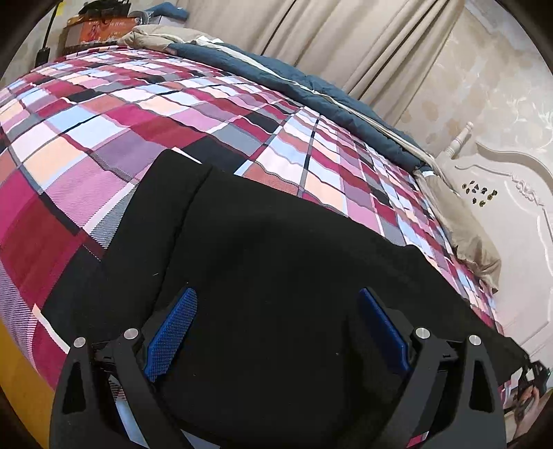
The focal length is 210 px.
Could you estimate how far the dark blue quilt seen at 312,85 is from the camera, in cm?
73.8cm
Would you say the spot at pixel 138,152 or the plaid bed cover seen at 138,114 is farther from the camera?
the plaid bed cover seen at 138,114
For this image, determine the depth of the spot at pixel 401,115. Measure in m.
1.267m
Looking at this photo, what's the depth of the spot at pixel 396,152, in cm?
78.2cm
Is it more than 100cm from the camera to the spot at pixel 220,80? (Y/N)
N
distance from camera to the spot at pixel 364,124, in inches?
29.1in
